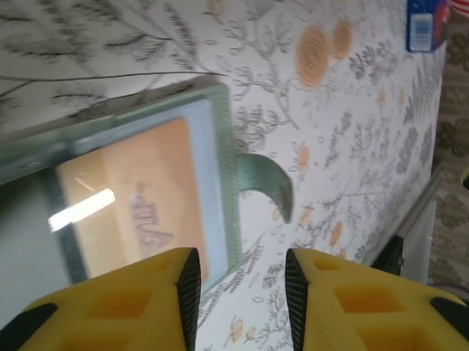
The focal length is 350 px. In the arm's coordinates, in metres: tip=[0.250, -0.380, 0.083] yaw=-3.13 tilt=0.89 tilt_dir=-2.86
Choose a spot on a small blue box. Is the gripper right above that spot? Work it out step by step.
Small blue box: at (424, 7)
Where the gripper would land: (122, 204)
Error right in the picture ≈ 0.311 m
Error up in the picture ≈ 0.089 m
Picture right, in the arm's axes = (cos(yaw), sin(yaw)) = (cos(-3.13), sin(-3.13)) = (-1.000, -0.012)
Picture up, in the arm's axes = (-sin(yaw), cos(yaw)) = (0.012, -1.000)
Move = error right × picture right + error up × picture up = 0.311 × (-1.000, -0.012) + 0.089 × (0.012, -1.000) = (-0.310, -0.093) m
New position = tip + move = (0.250, -0.380) + (-0.310, -0.093) = (-0.060, -0.473) m
Length of the move = √((-0.310)² + (-0.093)²) = 0.324 m
Lined up (within 0.02 m)? 0.324 ≥ 0.02, so no
